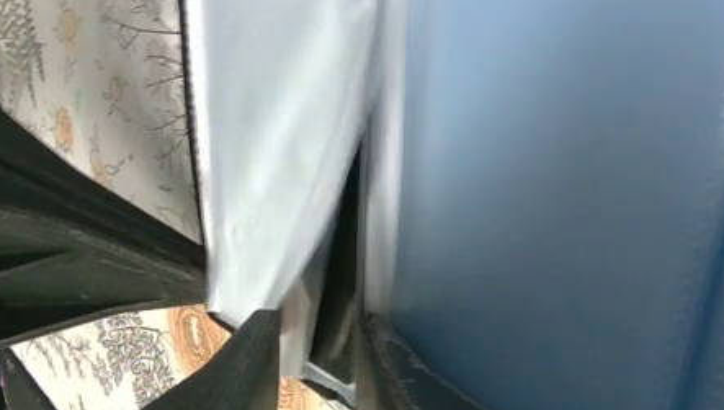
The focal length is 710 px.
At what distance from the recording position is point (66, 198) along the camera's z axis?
0.18 m

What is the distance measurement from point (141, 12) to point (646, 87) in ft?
0.53

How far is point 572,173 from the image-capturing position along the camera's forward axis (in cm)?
10.4

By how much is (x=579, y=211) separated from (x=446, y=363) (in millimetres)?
40

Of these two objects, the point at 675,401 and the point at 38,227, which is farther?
the point at 38,227

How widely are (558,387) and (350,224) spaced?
0.178ft

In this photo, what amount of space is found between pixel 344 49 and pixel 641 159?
0.06m

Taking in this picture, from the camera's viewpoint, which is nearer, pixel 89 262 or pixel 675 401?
pixel 675 401

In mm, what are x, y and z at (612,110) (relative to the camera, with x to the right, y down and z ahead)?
(34, -13, 99)

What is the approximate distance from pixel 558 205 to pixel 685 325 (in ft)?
0.08

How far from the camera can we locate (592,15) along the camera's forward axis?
3.87 inches

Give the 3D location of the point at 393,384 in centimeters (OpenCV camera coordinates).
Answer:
(0.4, 2.6, 10.3)

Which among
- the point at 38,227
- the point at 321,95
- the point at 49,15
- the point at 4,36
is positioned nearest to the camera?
the point at 321,95

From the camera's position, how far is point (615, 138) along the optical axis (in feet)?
0.32

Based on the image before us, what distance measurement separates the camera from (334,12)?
133mm

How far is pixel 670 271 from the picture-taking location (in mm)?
96

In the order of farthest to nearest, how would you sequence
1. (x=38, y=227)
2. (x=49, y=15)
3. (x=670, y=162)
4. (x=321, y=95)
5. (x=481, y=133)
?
(x=49, y=15) > (x=38, y=227) > (x=321, y=95) > (x=481, y=133) > (x=670, y=162)

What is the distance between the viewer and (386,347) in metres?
0.12

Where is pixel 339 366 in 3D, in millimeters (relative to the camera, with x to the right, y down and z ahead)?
(-5, 37, 160)

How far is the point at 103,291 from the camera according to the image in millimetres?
191

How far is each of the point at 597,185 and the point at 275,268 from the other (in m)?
0.08

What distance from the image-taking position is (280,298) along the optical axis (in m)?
0.15

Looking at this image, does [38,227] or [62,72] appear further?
[62,72]
